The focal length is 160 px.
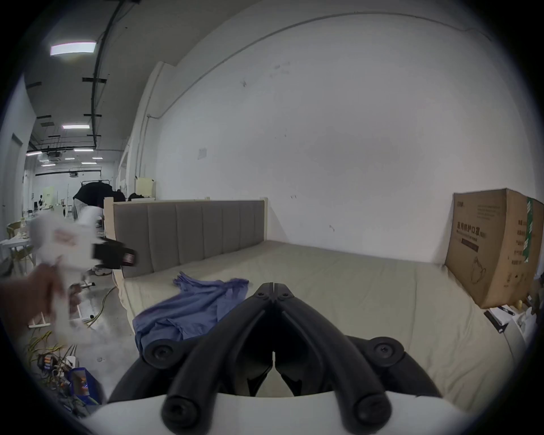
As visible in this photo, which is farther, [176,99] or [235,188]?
[176,99]

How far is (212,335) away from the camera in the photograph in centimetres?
5.4

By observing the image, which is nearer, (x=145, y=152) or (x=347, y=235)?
(x=347, y=235)

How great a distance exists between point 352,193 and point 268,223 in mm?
769

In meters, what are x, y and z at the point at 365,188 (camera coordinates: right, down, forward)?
(0.655, -0.206, 0.997)

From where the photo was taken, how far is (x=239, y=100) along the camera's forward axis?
157.0cm

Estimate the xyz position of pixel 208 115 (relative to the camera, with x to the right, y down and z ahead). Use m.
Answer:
(-0.915, -1.475, 1.904)

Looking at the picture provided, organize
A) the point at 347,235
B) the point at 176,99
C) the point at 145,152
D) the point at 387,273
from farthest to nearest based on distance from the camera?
the point at 145,152, the point at 176,99, the point at 347,235, the point at 387,273

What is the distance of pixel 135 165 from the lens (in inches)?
115.41

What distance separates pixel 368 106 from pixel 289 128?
0.69m

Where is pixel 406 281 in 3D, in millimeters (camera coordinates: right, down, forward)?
(663, 312, 573)

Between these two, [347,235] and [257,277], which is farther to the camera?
[347,235]

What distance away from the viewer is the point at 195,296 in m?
0.48

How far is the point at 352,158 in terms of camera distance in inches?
40.31

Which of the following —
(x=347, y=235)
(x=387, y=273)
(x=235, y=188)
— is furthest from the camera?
(x=235, y=188)

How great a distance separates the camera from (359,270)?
756 mm

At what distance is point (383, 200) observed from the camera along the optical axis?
0.93m

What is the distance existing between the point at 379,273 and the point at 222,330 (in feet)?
2.97

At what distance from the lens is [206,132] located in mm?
1920

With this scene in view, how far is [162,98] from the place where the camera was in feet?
8.99

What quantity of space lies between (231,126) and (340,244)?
5.532ft

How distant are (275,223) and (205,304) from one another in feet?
3.42

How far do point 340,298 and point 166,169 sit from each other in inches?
137.86
